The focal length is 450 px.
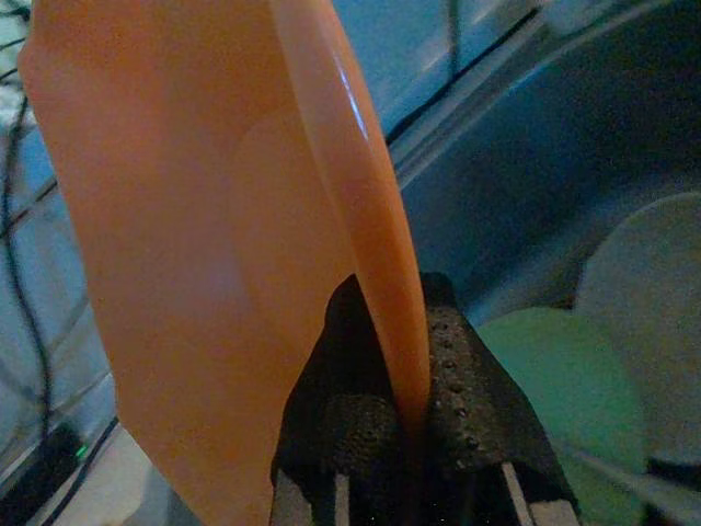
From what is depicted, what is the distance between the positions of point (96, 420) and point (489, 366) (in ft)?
1.67

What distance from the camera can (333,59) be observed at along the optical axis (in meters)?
0.06

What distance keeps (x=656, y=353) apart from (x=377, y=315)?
0.30 m

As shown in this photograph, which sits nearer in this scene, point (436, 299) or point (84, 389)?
point (436, 299)

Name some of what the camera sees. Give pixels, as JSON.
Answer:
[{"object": "orange plate", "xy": [220, 220]}]

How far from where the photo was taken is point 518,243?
0.43m

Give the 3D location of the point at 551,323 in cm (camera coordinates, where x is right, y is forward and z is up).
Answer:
(16.2, 36.1, -5.0)

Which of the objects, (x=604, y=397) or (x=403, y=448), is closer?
(x=403, y=448)

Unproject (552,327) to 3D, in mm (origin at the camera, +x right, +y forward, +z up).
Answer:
(163, 360, -52)

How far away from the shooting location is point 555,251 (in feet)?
1.38

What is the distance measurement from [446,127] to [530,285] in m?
0.17

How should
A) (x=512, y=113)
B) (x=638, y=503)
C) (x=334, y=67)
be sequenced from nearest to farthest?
(x=334, y=67)
(x=638, y=503)
(x=512, y=113)

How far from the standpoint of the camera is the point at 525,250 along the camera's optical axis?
0.43m

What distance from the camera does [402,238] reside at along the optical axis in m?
0.06

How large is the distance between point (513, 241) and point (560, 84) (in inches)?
5.67

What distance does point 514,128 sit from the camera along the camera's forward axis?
39.8 centimetres

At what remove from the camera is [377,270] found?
0.06 metres

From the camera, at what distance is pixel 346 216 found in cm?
6.1
